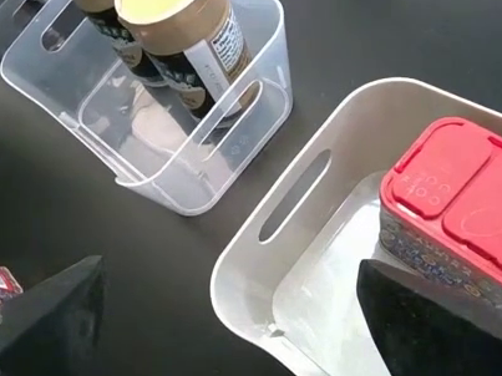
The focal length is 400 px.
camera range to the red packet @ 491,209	5.8 inches
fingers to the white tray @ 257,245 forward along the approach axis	3.4 inches
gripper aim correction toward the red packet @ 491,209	right: 3.8 inches and up: 0.1 inches
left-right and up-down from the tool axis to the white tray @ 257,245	right: 0.7 inches and down: 1.3 inches
